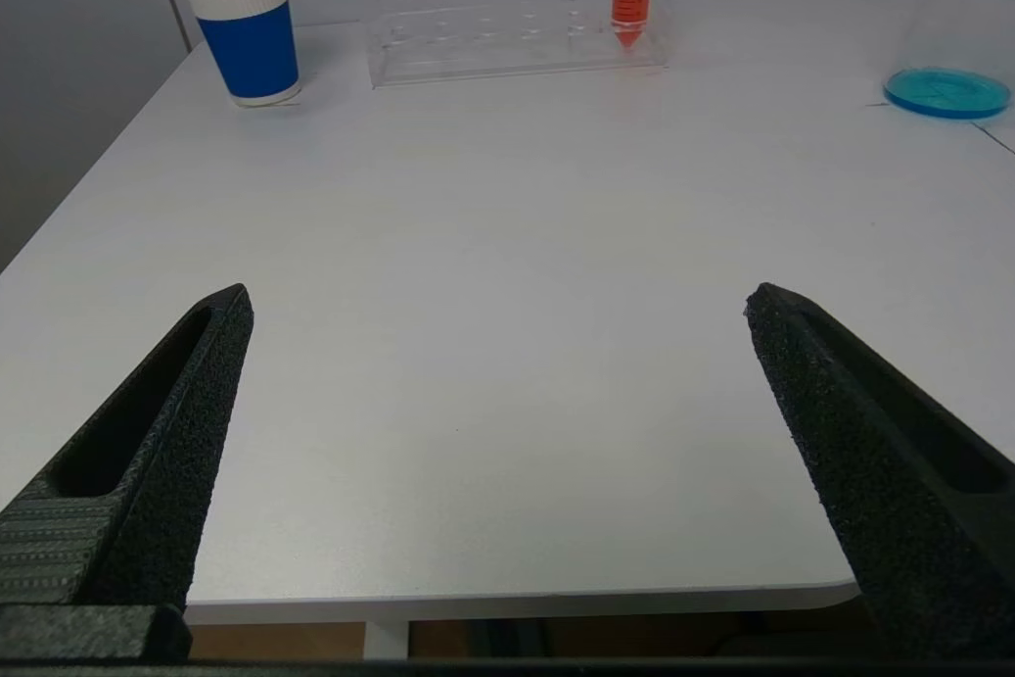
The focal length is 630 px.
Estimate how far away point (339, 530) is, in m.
0.233
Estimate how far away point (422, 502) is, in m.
0.238
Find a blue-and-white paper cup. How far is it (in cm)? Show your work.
Location: (253, 35)
Opposite edges: (205, 42), (293, 30)
Apparent span = sqrt((293 - 205)^2 + (42 - 30)^2) = 89 px
Actual span: about 6.8 cm
Distance from the camera = focal length * actual span / apparent span = 630 * 6.8 / 89 = 48.1 cm
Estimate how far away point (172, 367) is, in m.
0.096
